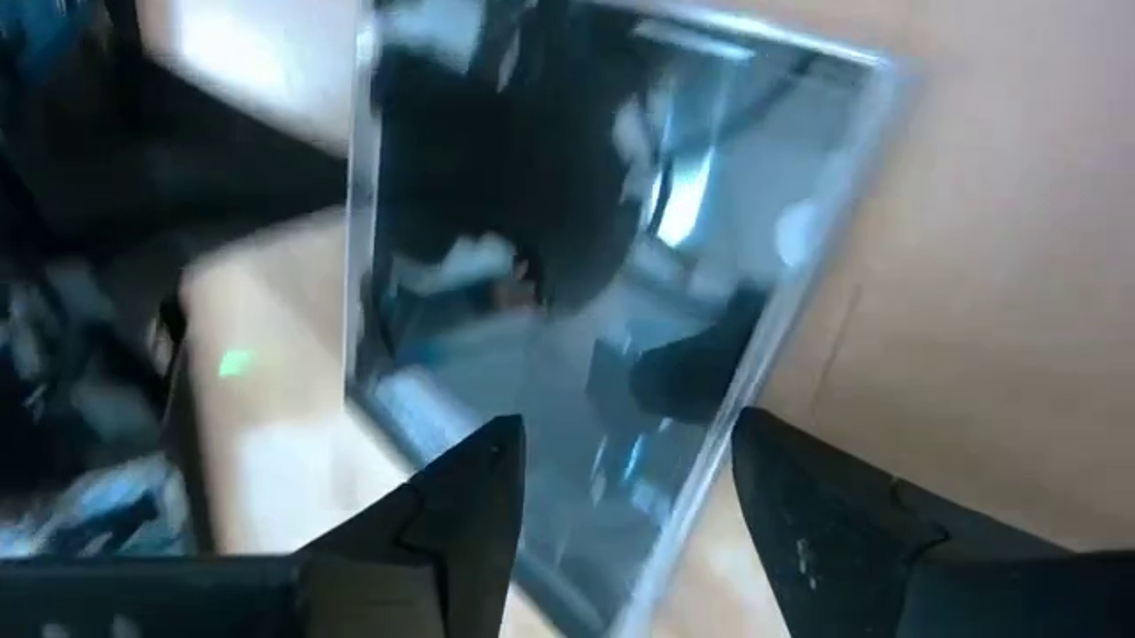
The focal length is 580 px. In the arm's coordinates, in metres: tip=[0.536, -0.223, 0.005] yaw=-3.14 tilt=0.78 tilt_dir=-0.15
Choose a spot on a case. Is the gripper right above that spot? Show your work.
Case: pixel (660, 566)
Spot straight below the gripper: (625, 425)
Offset right in the picture ≈ 0.009 m
Offset up in the picture ≈ -0.027 m
Picture right, in the arm's axes = (cos(yaw), sin(yaw)) = (cos(-3.14), sin(-3.14)) = (-1.000, -0.002)
Picture up, in the arm's axes = (-sin(yaw), cos(yaw)) = (0.002, -1.000)
Move = offset right * picture right + offset up * picture up = 0.009 * (-1.000, -0.002) + (-0.027) * (0.002, -1.000) = (-0.009, 0.027) m
New position = tip + move = (0.536, -0.223) + (-0.009, 0.027) = (0.527, -0.196) m
Length of the move = sqrt((-0.009)^2 + 0.027^2) = 0.028 m
Lined up (within 0.02 m)? 0.028 >= 0.02, so no
